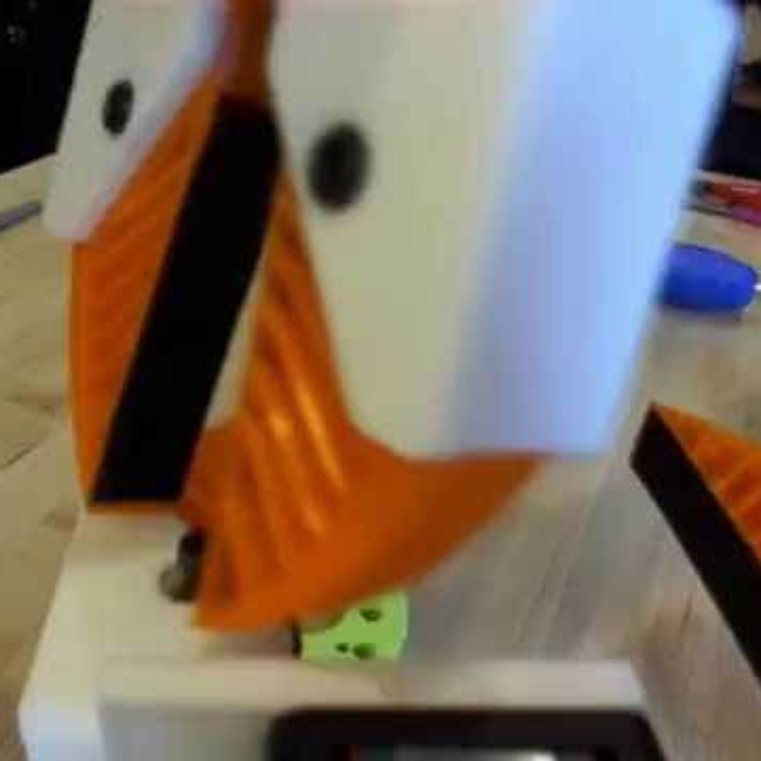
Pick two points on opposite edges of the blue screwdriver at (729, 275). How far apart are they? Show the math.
True span ≈ 4.0 cm
Edges: (722, 310), (733, 257)
Apparent span = √((733 − 722)² + (310 − 257)²) = 54 px
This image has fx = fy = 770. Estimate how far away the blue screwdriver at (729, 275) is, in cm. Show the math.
Depth = focal length × true span ÷ apparent span = 770 × 4.0 ÷ 54 = 57.0 cm
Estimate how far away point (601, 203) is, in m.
0.085
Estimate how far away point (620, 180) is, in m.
0.085
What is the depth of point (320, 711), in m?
0.104
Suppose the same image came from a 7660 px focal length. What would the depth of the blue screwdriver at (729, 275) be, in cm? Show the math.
Depth = focal length × true span ÷ apparent span = 7660 × 4.0 ÷ 54 = 567.4 cm
